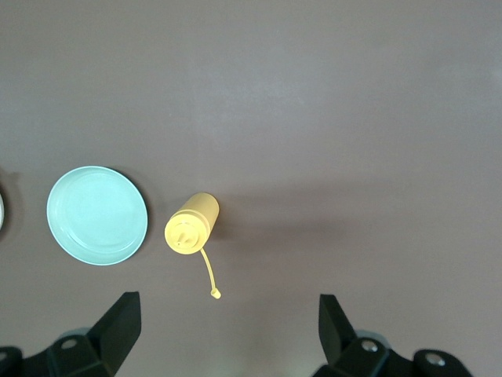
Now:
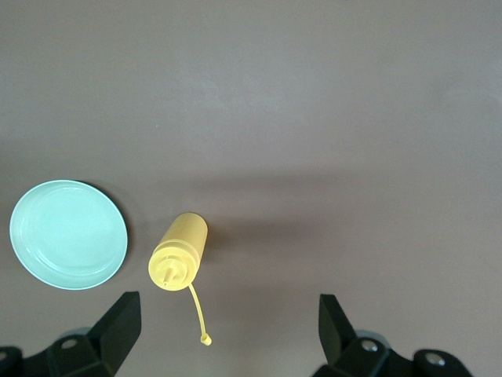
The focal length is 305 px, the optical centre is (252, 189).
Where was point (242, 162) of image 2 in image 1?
[248, 144]
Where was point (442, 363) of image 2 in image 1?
on the gripper
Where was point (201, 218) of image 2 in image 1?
[213, 197]
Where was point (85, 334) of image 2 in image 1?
on the gripper
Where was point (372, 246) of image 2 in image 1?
[374, 219]
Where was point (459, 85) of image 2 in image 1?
[452, 61]
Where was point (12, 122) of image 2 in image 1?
[47, 117]
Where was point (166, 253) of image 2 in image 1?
[180, 220]
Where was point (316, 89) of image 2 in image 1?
[314, 73]
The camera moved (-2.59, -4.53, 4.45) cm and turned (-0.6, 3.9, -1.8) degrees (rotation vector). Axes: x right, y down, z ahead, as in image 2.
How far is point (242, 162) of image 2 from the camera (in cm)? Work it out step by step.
Same point in image 1: (248, 144)
Lens distortion: small
Without the rotation = (248, 144) rotated by (0.6, -3.9, 1.8) degrees = (229, 140)
Parallax in y = 140 - 162 = -22 px
Pixels from centre = 140 - 189 = -49 px
Depth = (focal length · move down - pixels from centre · move ahead) / parallax = (305 · (-4.53) - (-49) · 4.45) / (-22) = (-1381.65 - (-218.05)) / (-22) = -1163.6 / (-22) = 52.9 cm
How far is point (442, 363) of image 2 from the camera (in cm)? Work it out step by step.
Same point in image 1: it moves with the camera, so can't triangulate
Depth ≈ 9.2 cm
